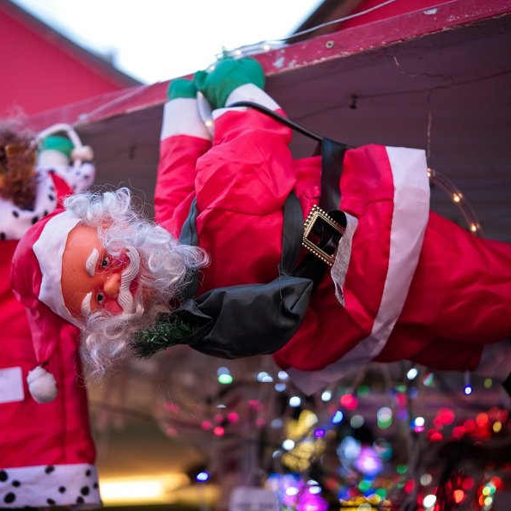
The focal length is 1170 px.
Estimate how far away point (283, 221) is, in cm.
128.7
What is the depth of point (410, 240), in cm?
127.7
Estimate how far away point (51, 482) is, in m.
1.415
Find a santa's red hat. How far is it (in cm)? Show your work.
Position in the image: (43, 294)
Edge pixels: (41, 400), (46, 216)
Apparent size = √((46 − 41)² + (400 − 216)²) = 184 px
Actual size ≈ 20.8 cm
Distance from the camera = focal length × actual size ÷ apparent size = 1170 × 20.8 ÷ 184 = 132.3 cm
